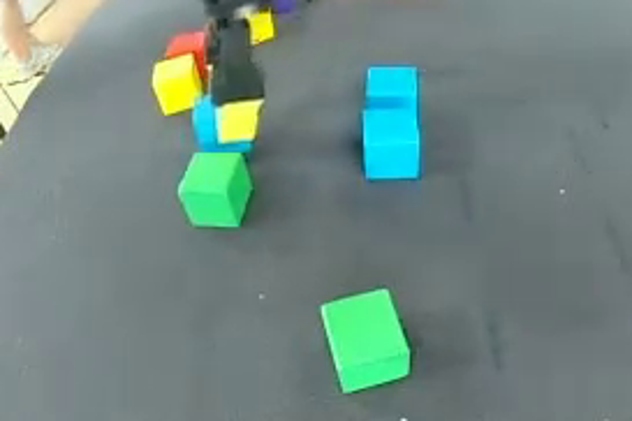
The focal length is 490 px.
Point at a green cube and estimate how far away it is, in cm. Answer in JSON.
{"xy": [364, 329], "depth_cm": 19.7}
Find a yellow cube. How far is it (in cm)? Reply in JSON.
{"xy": [179, 82], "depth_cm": 30.6}
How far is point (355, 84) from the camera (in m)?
0.33
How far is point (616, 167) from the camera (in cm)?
28.3
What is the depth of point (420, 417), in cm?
20.7
